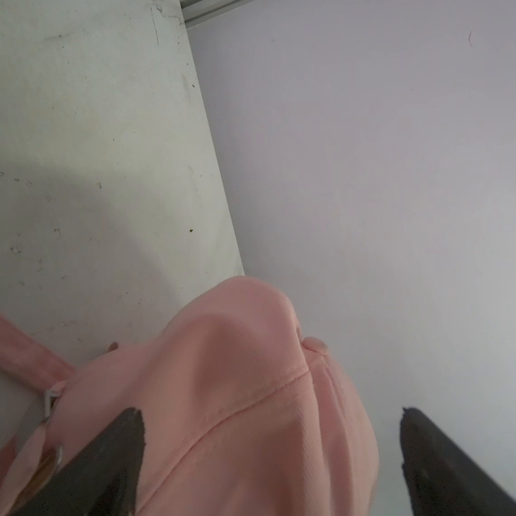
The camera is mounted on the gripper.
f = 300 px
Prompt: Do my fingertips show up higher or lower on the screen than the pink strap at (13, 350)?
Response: lower

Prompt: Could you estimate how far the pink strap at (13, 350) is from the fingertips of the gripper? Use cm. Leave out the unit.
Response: 11.9

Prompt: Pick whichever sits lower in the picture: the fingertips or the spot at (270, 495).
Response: the spot at (270, 495)

